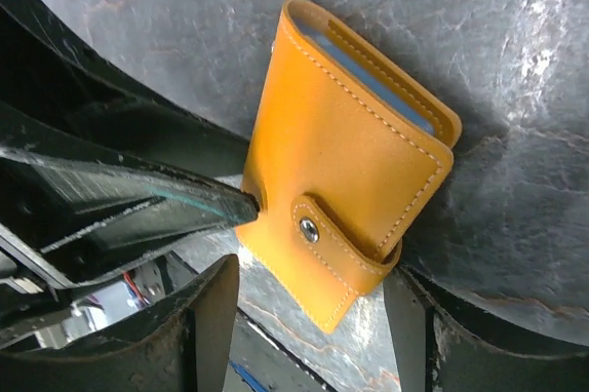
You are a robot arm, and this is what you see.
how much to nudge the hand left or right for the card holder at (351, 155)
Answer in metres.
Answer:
right by 0.012 m
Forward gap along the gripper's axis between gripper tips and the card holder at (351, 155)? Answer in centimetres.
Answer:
0.7 cm
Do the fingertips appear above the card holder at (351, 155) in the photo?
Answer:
no
